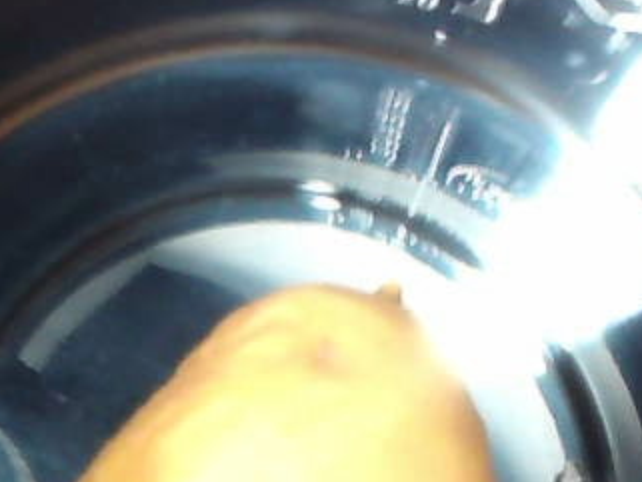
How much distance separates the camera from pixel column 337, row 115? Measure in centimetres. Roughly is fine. 18
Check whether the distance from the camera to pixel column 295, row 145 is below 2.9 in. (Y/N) N
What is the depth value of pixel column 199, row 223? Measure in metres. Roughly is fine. 0.19
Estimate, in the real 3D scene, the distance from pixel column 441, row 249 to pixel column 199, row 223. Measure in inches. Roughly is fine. 2
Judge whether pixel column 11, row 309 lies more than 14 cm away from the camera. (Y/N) Y
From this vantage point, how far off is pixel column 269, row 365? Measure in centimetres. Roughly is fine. 12
